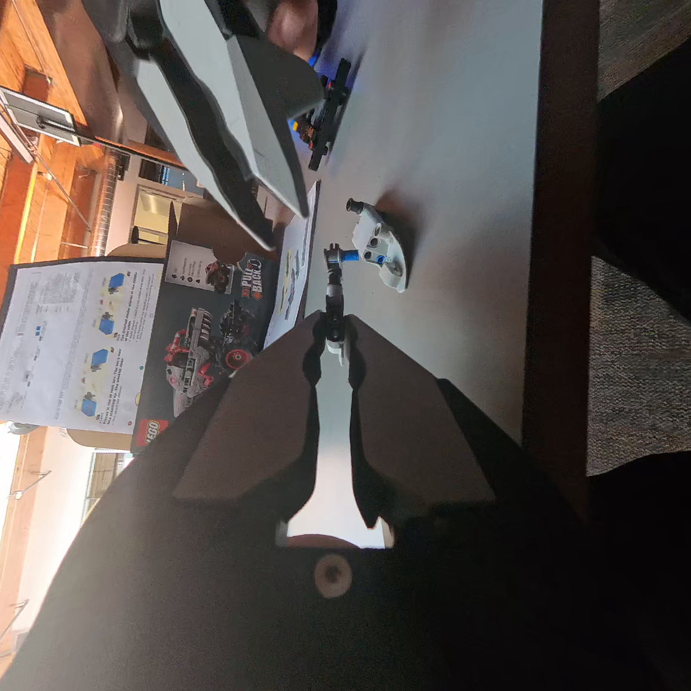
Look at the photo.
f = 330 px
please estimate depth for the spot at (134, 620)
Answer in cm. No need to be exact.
4 centimetres.
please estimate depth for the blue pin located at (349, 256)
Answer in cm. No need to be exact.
15 centimetres.
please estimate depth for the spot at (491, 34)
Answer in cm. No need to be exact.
14 centimetres.
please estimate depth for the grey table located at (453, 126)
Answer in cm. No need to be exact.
15 centimetres.
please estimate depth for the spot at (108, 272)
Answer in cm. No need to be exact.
55 centimetres.
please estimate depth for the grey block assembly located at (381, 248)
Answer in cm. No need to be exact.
18 centimetres.
